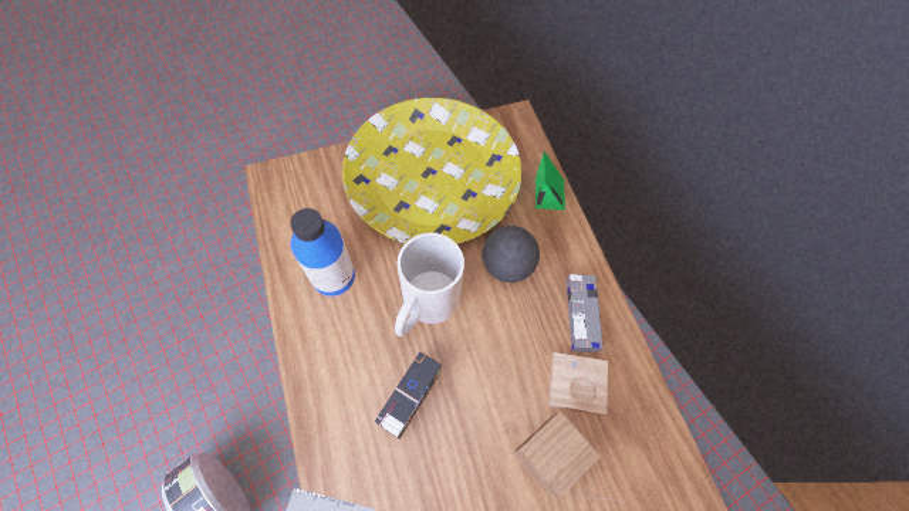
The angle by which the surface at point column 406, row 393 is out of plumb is 90 deg.
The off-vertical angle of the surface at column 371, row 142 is 63 deg.
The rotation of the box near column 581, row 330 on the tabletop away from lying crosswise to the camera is 89 deg.
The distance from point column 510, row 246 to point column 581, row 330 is 124 millimeters.
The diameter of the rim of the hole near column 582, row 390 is 29 millimeters.
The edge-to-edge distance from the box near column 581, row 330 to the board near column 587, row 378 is 7 millimeters.
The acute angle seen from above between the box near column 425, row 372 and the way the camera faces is 28 deg.
